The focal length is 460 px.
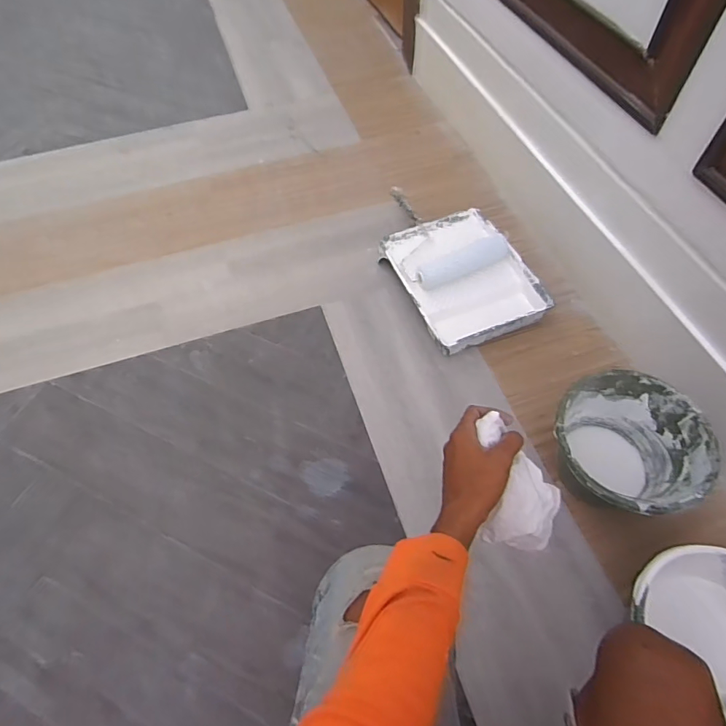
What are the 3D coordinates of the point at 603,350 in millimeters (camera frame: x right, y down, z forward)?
(541, -27, 1044)

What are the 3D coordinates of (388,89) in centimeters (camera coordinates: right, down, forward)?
(8.6, -90.9, 153.8)

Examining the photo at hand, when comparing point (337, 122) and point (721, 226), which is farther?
point (337, 122)

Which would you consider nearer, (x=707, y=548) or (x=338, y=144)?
(x=707, y=548)

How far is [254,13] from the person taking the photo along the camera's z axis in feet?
6.657

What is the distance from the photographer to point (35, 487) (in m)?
0.912

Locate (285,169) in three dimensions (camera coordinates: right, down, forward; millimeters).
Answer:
(-242, -602, 1445)

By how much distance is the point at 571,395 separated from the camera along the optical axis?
820mm

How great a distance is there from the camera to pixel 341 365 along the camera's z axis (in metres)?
1.051

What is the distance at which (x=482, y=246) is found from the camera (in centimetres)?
111.1

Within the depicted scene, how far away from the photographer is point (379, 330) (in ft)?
3.626

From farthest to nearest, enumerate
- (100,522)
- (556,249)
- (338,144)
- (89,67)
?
(89,67)
(338,144)
(556,249)
(100,522)

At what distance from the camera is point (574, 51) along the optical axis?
0.956 metres

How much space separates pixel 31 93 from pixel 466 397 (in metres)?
1.932

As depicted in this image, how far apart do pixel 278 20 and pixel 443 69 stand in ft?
3.361

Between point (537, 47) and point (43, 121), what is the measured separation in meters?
1.650

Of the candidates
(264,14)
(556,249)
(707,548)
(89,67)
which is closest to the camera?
(707,548)

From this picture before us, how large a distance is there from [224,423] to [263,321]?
0.838 ft

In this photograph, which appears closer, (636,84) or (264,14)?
(636,84)

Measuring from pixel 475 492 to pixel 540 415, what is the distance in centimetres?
55.7

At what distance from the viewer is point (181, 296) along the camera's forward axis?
1.159 m

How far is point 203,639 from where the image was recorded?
2.506 ft

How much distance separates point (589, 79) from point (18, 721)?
1525mm
